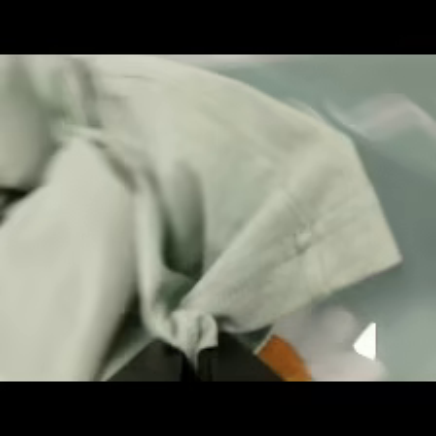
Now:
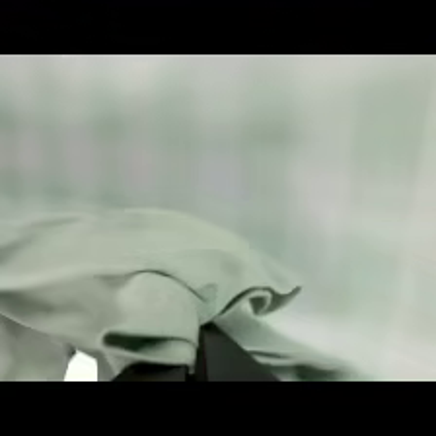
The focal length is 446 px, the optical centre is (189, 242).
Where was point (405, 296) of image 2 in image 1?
out of view
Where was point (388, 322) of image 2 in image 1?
out of view
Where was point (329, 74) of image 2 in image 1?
out of view
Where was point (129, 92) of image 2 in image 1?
out of view
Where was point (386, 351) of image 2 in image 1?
out of view
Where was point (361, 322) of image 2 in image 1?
out of view
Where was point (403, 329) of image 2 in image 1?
out of view
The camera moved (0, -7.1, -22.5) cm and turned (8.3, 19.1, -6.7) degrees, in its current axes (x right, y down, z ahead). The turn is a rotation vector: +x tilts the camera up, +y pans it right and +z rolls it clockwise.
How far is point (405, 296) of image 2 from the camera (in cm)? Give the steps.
Same point in image 1: out of view, so can't triangulate
Depth by eye ~ 27.8 cm
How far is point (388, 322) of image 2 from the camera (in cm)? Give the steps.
Same point in image 1: out of view, so can't triangulate
Depth by eye ~ 28.8 cm
